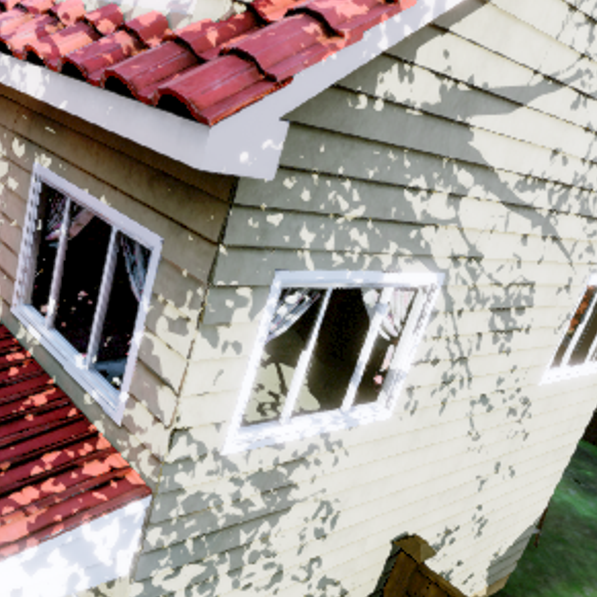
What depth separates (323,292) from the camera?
15.5 feet

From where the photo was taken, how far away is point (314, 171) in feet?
13.4

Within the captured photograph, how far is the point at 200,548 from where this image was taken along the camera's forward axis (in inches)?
191

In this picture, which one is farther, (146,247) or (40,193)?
(40,193)

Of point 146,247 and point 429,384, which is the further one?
point 429,384

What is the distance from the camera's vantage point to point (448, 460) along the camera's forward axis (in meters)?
7.40

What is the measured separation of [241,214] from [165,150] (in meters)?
0.67

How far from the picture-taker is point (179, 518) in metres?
4.54

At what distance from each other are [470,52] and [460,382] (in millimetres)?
3294

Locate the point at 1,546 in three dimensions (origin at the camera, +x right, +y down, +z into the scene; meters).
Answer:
(-1.74, 1.45, 3.58)

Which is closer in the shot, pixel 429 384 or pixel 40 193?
pixel 40 193

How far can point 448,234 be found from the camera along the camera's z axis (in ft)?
17.9

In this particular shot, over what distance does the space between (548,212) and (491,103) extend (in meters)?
1.81

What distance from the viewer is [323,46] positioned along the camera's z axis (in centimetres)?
338

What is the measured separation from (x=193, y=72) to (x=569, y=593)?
1157cm

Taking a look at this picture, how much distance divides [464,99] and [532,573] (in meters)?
9.79

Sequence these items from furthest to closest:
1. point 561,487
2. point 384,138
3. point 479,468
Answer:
point 561,487, point 479,468, point 384,138

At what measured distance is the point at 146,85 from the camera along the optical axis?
3431 mm

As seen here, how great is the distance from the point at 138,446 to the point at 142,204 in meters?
1.64

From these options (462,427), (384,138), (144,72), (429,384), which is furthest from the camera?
(462,427)

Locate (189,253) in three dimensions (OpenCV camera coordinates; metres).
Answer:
(-0.68, -0.27, 3.94)

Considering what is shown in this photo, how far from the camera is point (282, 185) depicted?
3929mm

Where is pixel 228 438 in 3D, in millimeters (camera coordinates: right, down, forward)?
(-505, 980, 4534)
